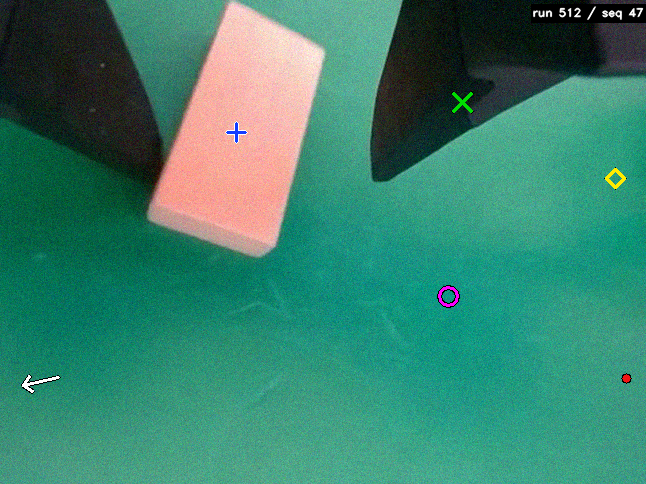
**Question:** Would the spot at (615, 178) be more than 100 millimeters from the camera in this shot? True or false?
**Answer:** True

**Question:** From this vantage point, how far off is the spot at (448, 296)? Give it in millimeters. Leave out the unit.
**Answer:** 155

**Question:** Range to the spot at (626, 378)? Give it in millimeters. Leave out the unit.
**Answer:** 189

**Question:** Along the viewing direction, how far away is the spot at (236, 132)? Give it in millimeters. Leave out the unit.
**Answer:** 112

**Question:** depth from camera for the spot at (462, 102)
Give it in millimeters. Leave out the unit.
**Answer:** 66

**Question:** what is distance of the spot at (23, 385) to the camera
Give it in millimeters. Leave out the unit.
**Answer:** 92

